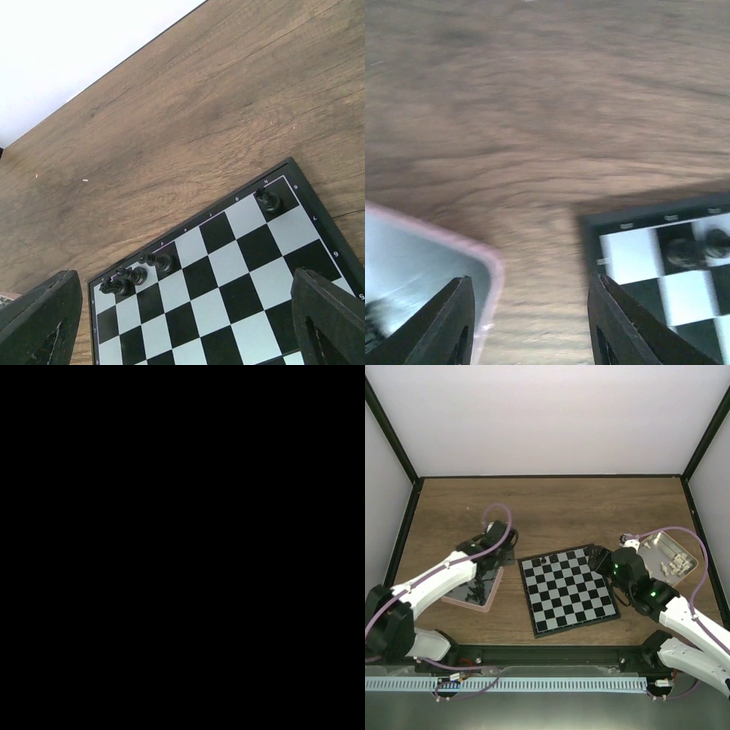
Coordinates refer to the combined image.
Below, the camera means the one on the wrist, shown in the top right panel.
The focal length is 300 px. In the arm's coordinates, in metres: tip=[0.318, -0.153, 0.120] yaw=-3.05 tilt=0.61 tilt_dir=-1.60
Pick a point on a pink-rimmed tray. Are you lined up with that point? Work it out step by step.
Pink-rimmed tray: pixel (483, 266)
Where the gripper would land if it went straight down: (518, 263)
Offset right in the image ≈ -0.023 m
Offset up in the image ≈ -0.002 m
Image right, in the arm's axes = (cos(yaw), sin(yaw)) = (cos(-3.05), sin(-3.05)) = (-0.996, -0.091)
Image up, in the arm's axes = (-sin(yaw), cos(yaw)) = (0.091, -0.996)
Move = offset right × image right + offset up × image up = -0.023 × (-0.996, -0.091) + (-0.002) × (0.091, -0.996) = (0.023, 0.004) m
Target = tip + move = (0.318, -0.153) + (0.023, 0.004) = (0.341, -0.149) m
Length of the move = √(0.023² + 0.004²) = 0.023 m
Lined up (within 0.02 m)? 0.023 ≥ 0.02, so no
